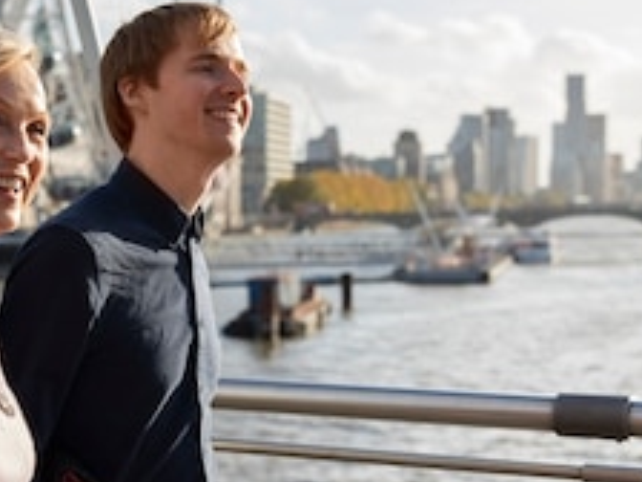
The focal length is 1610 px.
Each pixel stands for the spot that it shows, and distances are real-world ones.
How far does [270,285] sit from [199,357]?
4634 centimetres

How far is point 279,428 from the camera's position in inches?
880

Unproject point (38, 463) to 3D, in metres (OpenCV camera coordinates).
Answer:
(-0.39, 0.31, 2.20)

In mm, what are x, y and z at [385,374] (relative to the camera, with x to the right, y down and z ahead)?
(1406, 2948, 35984)

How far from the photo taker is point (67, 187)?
6327 centimetres

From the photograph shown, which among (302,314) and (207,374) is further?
(302,314)

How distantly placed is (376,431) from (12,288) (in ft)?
62.6

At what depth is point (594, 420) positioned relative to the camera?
251 centimetres

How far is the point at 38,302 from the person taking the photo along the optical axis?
7.13 ft

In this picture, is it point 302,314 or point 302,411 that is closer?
point 302,411

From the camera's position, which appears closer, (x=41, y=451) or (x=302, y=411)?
(x=41, y=451)

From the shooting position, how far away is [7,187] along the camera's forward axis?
6.88ft

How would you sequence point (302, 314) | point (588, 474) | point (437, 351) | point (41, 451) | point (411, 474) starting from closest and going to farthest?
point (41, 451) < point (588, 474) < point (411, 474) < point (437, 351) < point (302, 314)

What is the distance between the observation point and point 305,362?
4044cm

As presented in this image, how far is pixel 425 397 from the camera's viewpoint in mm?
2708

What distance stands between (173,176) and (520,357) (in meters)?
37.2

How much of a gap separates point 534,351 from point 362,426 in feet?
72.7

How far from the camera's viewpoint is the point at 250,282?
49048 millimetres

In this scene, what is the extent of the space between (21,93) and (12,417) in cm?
43

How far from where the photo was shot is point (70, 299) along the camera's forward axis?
2170mm

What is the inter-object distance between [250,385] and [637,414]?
68 cm

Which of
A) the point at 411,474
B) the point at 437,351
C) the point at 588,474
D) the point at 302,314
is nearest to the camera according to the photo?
the point at 588,474

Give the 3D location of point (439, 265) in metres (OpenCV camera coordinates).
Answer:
(5.52, 1.17, 77.30)
